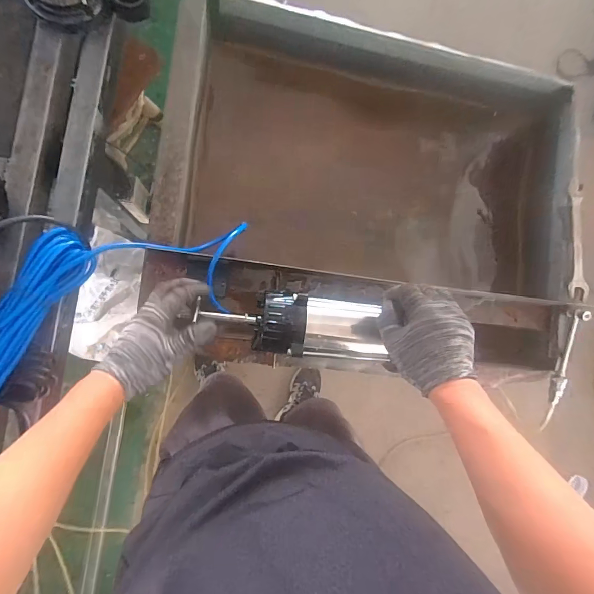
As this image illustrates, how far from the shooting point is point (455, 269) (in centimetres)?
81.4

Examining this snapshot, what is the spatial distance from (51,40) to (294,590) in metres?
0.729

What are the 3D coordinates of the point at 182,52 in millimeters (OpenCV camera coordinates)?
(-179, -379, 576)

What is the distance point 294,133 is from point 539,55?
1.501 metres

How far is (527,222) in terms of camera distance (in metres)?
0.787

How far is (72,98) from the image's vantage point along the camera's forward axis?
1.790 feet

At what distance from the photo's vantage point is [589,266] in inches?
71.16

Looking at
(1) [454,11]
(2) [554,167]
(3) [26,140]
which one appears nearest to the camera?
(3) [26,140]

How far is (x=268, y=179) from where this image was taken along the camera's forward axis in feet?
2.721

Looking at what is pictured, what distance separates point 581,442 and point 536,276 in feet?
4.319

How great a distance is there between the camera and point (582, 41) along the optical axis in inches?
62.41

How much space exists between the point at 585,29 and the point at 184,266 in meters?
1.999

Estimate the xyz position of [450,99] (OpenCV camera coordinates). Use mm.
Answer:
(306, -396, 757)

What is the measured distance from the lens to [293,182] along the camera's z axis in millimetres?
836

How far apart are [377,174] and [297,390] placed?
79.1cm

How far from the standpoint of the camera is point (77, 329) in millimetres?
994

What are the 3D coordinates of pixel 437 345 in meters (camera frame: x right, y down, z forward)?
(0.156, 0.054, 0.414)

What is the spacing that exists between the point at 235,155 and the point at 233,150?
11 millimetres

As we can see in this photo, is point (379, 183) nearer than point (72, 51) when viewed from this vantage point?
No

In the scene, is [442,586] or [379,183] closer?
[442,586]

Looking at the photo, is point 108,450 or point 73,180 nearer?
point 73,180

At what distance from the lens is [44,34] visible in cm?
53.6

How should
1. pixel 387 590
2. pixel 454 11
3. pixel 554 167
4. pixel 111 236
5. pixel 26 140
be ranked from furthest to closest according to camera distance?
1. pixel 454 11
2. pixel 111 236
3. pixel 554 167
4. pixel 26 140
5. pixel 387 590
